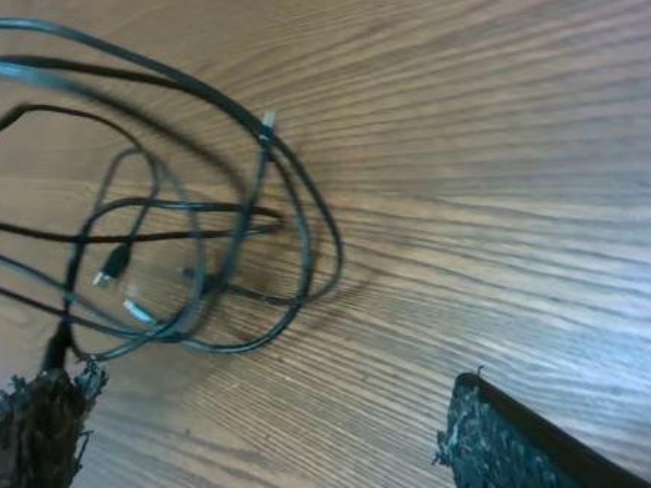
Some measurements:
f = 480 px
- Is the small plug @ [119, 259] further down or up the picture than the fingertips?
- Up.
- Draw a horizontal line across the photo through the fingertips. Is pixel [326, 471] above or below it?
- Below.
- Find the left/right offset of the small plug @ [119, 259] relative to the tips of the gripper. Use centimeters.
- Left 14.3 cm.
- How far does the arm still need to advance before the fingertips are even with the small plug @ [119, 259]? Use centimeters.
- 31.7 cm.
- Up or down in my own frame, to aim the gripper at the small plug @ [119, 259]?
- Down.
